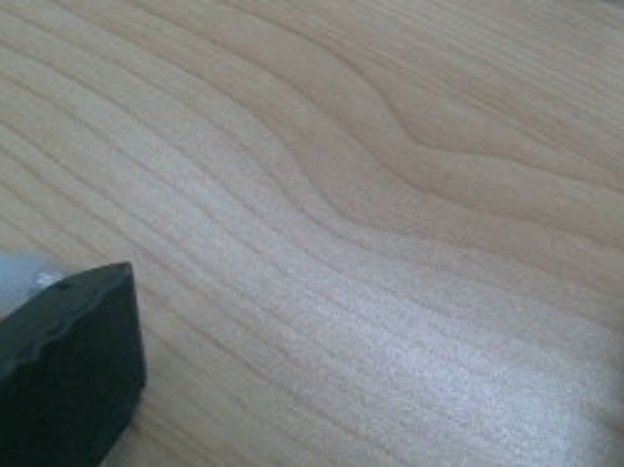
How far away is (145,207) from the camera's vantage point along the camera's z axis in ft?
0.38

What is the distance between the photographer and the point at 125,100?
0.13 meters

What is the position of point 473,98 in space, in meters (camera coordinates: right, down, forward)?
(0.038, -0.032, 0.124)

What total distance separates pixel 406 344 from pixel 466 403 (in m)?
0.01

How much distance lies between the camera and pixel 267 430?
0.305 feet

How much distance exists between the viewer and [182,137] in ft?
0.41

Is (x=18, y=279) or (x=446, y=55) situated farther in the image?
(x=446, y=55)

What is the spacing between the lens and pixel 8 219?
118 mm

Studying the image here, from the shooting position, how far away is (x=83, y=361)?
0.07 meters

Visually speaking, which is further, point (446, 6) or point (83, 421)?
point (446, 6)

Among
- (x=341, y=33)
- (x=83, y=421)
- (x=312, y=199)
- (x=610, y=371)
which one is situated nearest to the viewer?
(x=83, y=421)

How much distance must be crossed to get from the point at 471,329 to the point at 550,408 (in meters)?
0.02

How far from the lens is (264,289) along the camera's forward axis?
0.346 feet

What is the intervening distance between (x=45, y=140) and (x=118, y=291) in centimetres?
6.5

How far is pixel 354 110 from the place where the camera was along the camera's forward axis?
125mm

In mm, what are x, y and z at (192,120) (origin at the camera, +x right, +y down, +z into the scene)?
(-27, -26, 127)

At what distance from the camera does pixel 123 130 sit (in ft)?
0.42

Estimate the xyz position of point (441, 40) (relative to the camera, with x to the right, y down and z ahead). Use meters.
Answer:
(0.032, -0.048, 0.133)

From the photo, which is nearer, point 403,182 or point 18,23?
point 403,182

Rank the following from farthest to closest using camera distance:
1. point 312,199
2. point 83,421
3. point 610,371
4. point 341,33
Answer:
point 341,33, point 312,199, point 610,371, point 83,421

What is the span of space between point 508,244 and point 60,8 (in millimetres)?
128

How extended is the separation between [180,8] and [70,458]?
0.12 metres

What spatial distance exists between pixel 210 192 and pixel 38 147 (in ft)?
0.14
